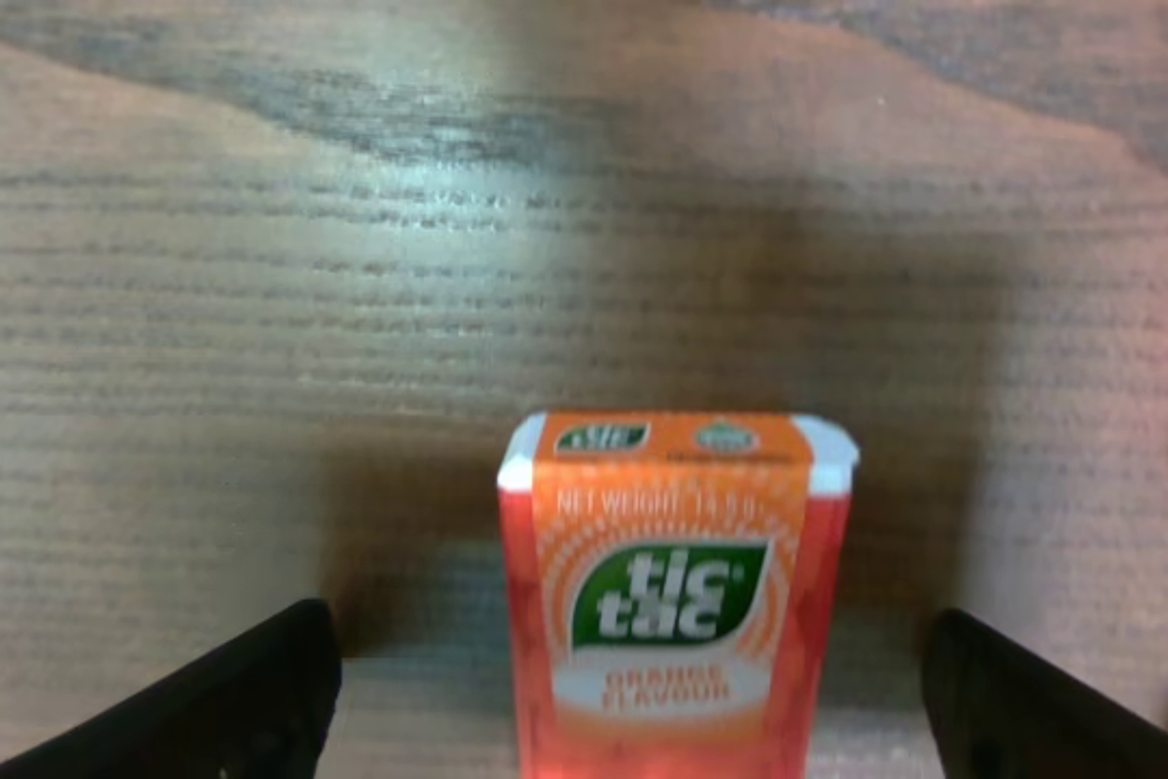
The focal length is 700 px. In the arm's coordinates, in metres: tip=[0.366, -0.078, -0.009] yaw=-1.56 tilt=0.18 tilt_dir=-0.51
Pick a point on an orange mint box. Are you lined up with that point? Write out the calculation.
Orange mint box: at (665, 585)
Spot straight below the gripper: (618, 651)
Offset right in the picture ≈ 0.005 m
Offset up in the picture ≈ 0.019 m
Picture right, in the arm's axes = (cos(yaw), sin(yaw)) = (cos(-1.56), sin(-1.56)) = (0.011, -1.000)
Picture up, in the arm's axes = (-sin(yaw), cos(yaw)) = (1.000, 0.011)
Move = offset right × picture right + offset up × picture up = 0.005 × (0.011, -1.000) + 0.019 × (1.000, 0.011) = (0.019, -0.005) m
Goal = tip + move = (0.366, -0.078) + (0.019, -0.005) = (0.385, -0.083) m
Length of the move = √(0.019² + (-0.005)²) = 0.01965 m
Lined up (within 0.02 m)? 0.01965 < 0.02, so yes
